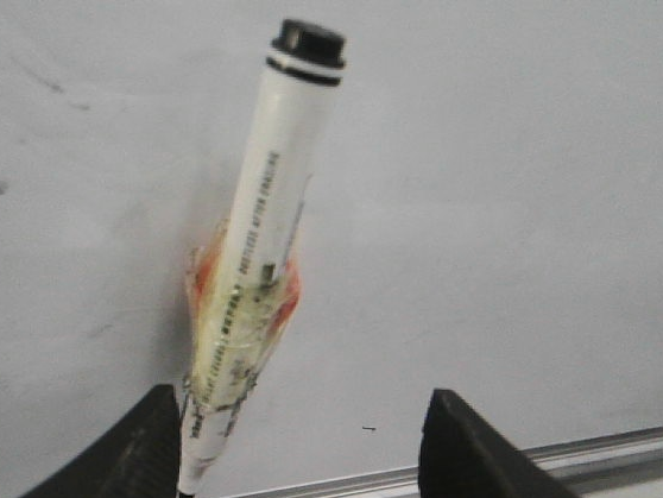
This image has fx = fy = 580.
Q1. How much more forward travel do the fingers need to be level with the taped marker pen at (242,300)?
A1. Approx. 1.0 inches

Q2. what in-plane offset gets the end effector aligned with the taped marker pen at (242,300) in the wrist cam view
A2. Left: 0.5 inches; up: 0.6 inches

